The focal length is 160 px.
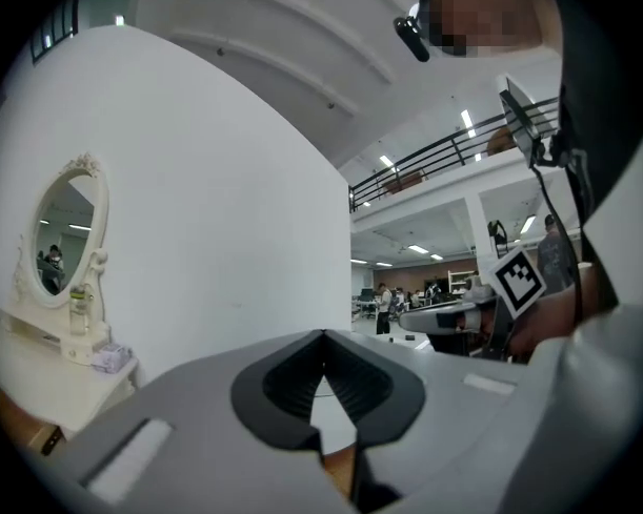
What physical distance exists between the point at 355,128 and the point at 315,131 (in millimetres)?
1395

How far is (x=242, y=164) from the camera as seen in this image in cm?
78.4

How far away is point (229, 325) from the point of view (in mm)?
645

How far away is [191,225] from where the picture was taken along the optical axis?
602 mm

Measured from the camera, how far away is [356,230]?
352.4 centimetres

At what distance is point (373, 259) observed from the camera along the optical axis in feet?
18.518

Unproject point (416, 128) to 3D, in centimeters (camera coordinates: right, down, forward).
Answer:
(320.0, -437.1, 403.3)

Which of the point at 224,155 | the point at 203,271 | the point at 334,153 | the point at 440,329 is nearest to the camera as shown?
the point at 440,329

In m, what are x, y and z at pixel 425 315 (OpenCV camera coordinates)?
(0.134, 0.077, 0.177)

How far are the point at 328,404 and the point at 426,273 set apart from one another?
675.3 cm

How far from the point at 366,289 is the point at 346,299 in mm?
4961

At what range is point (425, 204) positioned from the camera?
233.2 cm

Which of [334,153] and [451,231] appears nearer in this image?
[451,231]

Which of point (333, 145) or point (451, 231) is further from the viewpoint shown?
point (333, 145)

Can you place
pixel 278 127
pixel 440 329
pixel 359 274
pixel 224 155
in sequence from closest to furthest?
pixel 440 329
pixel 224 155
pixel 278 127
pixel 359 274

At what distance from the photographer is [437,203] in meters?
2.177

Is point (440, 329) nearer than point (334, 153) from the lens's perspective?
Yes

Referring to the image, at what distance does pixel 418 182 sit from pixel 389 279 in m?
4.029

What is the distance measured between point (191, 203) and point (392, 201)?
9.886 feet

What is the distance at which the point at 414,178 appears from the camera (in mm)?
2734

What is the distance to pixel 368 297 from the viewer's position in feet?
18.668

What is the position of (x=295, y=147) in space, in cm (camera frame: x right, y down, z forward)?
(-19.6, -81.2, 103.4)

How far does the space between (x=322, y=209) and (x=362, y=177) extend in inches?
261.19
